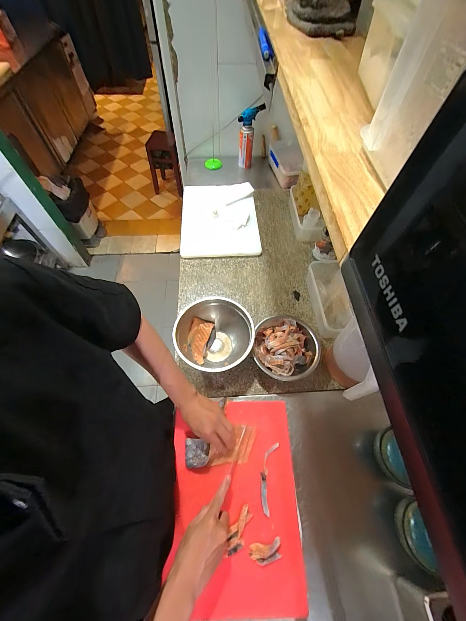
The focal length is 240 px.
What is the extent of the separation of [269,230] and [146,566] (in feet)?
3.24

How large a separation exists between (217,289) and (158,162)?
2.26m

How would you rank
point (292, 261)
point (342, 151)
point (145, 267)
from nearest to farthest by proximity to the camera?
point (342, 151)
point (292, 261)
point (145, 267)

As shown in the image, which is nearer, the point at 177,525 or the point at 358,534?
the point at 177,525

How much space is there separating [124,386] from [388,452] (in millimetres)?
596

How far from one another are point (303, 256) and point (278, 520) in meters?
0.80

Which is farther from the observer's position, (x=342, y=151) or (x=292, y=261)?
(x=292, y=261)

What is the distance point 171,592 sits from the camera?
371 millimetres

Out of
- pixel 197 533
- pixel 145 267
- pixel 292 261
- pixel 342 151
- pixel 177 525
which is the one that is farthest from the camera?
pixel 145 267

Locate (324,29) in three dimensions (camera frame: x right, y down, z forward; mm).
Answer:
(202, -620, 538)

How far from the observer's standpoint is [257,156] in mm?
1287

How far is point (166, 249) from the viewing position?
2.22 metres

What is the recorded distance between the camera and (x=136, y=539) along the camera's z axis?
1.035 ft

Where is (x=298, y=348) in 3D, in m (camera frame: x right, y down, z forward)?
(0.183, 0.106, 0.679)

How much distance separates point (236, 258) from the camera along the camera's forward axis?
3.021 feet

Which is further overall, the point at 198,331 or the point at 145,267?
the point at 145,267

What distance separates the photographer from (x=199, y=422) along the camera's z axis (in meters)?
0.54

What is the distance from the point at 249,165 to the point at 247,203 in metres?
0.34

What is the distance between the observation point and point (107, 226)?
100.33 inches

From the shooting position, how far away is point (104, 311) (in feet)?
1.22

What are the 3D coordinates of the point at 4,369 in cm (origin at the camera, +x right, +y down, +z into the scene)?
(-19.7, 5.1, 21.1)

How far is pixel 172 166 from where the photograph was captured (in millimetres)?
2376

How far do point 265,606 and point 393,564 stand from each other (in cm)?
30.6
